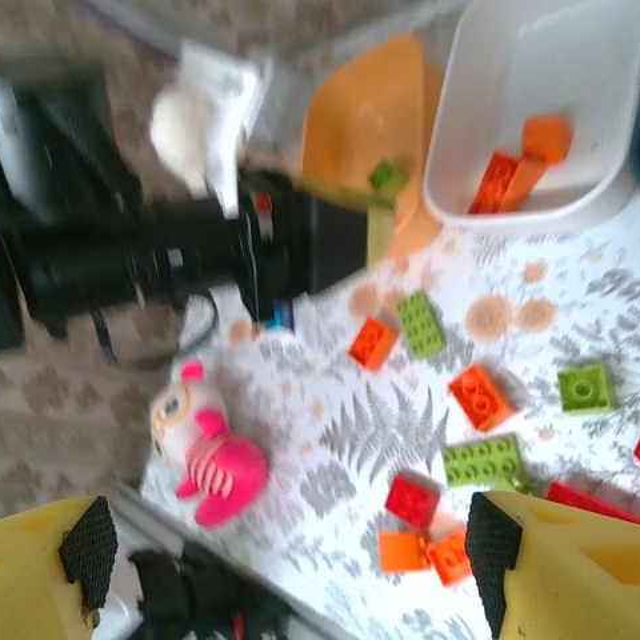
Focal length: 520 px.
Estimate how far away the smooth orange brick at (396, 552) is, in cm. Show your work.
True size ≈ 4.0 cm
Edge pixels: (379, 552), (427, 552)
Apparent size = 427 - 379 = 48 px
Distance from the camera = focal length × true size / apparent size = 520 × 4.0 / 48 = 43.3 cm
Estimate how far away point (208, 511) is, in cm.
57.8
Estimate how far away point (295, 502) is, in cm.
56.8
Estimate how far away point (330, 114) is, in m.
0.635
